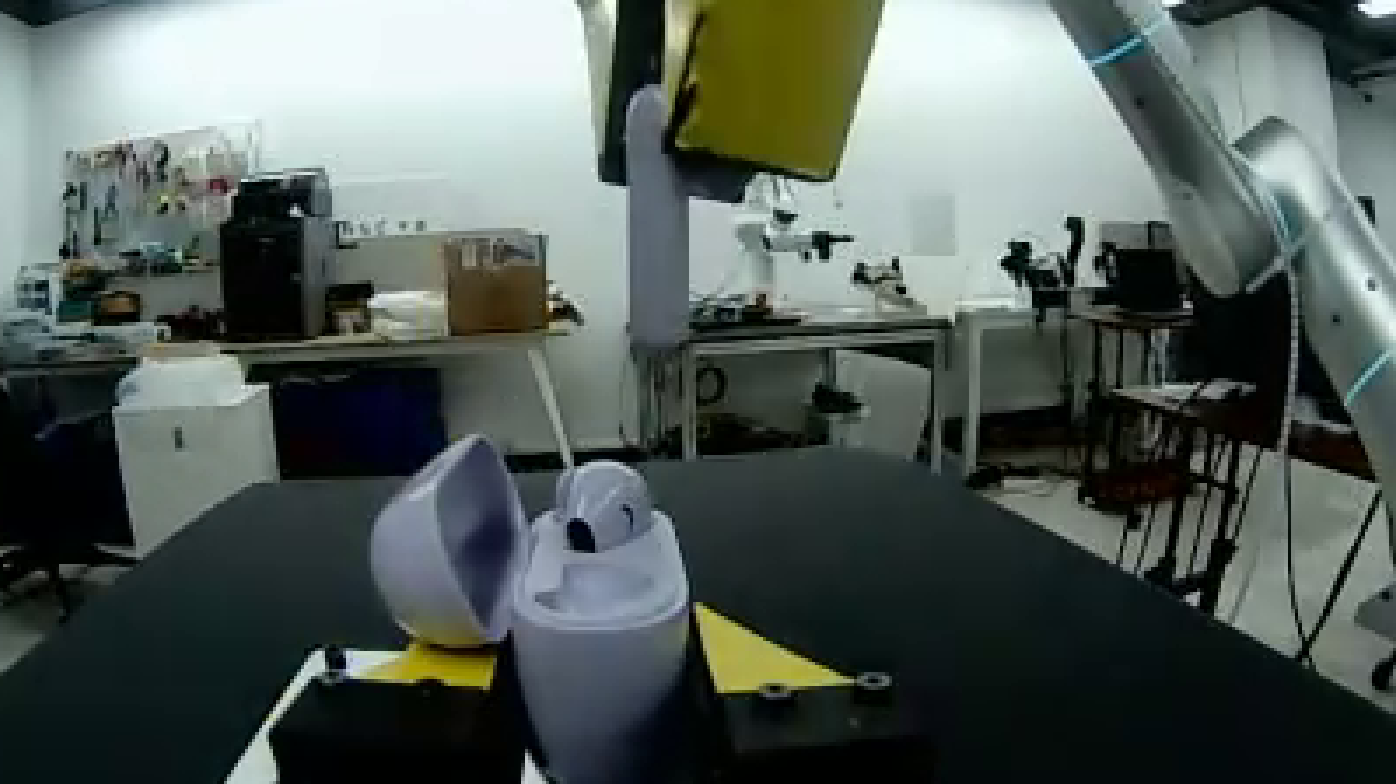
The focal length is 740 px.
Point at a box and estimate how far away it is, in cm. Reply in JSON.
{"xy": [498, 267], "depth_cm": 251.2}
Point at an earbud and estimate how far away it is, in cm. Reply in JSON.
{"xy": [607, 505], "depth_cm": 11.1}
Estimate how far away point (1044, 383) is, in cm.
321.7
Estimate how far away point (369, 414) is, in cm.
271.9
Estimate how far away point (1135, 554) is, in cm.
191.4
